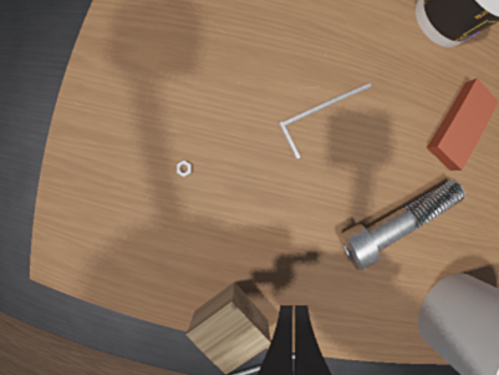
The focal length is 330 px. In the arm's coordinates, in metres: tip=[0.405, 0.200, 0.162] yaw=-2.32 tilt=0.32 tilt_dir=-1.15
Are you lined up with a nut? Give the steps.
Nut: at (181, 165)
Where the gripper would land: (277, 264)
Error right in the picture ≈ -0.070 m
Error up in the picture ≈ 0.072 m
Picture right, in the arm's axes = (cos(yaw), sin(yaw)) = (cos(-2.32), sin(-2.32)) = (-0.681, -0.732)
Picture up, in the arm's axes = (-sin(yaw), cos(yaw)) = (0.732, -0.681)
Move = error right · picture right + error up · picture up = -0.070 · (-0.681, -0.732) + 0.072 · (0.732, -0.681) = (0.100, 0.002) m
Target = tip + move = (0.405, 0.200) + (0.100, 0.002) = (0.505, 0.202) m
Distance to move = √(0.100² + 0.002²) = 0.100 m
Lined up (within 0.02 m)? 0.100 ≥ 0.02, so no
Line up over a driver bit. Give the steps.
Driver bit: at (242, 373)
Where the gripper would land: (277, 264)
Error right in the picture ≈ -0.029 m
Error up in the picture ≈ -0.094 m
Picture right, in the arm's axes = (cos(yaw), sin(yaw)) = (cos(-2.32), sin(-2.32)) = (-0.681, -0.732)
Picture up, in the arm's axes = (-sin(yaw), cos(yaw)) = (0.732, -0.681)
Move = error right · picture right + error up · picture up = -0.029 · (-0.681, -0.732) + (-0.094) · (0.732, -0.681) = (-0.049, 0.085) m
Target = tip + move = (0.405, 0.200) + (-0.049, 0.085) = (0.356, 0.285) m
Distance to move = √((-0.049)² + 0.085²) = 0.098 m
Lined up before the move (within 0.02 m)? 0.098 ≥ 0.02, so no
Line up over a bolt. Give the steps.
Bolt: at (398, 224)
Where the gripper would land: (277, 264)
Error right in the picture ≈ 0.083 m
Error up in the picture ≈ 0.032 m
Picture right, in the arm's axes = (cos(yaw), sin(yaw)) = (cos(-2.32), sin(-2.32)) = (-0.681, -0.732)
Picture up, in the arm's axes = (-sin(yaw), cos(yaw)) = (0.732, -0.681)
Move = error right · picture right + error up · picture up = 0.083 · (-0.681, -0.732) + 0.032 · (0.732, -0.681) = (-0.033, -0.083) m
Target = tip + move = (0.405, 0.200) + (-0.033, -0.083) = (0.372, 0.117) m
Distance to move = √((-0.033)² + (-0.083)²) = 0.089 m
Lined up before the move (within 0.02 m)? 0.089 ≥ 0.02, so no
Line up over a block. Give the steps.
Block: at (229, 329)
Where the gripper would land: (277, 264)
Error right in the picture ≈ -0.034 m
Error up in the picture ≈ -0.033 m
Picture right, in the arm's axes = (cos(yaw), sin(yaw)) = (cos(-2.32), sin(-2.32)) = (-0.681, -0.732)
Picture up, in the arm's axes = (-sin(yaw), cos(yaw)) = (0.732, -0.681)
Move = error right · picture right + error up · picture up = -0.034 · (-0.681, -0.732) + (-0.033) · (0.732, -0.681) = (-0.001, 0.047) m
Target = tip + move = (0.405, 0.200) + (-0.001, 0.047) = (0.404, 0.247) m
Distance to move = √((-0.001)² + 0.047²) = 0.047 m
Lined up before the move (within 0.02 m)? 0.047 ≥ 0.02, so no
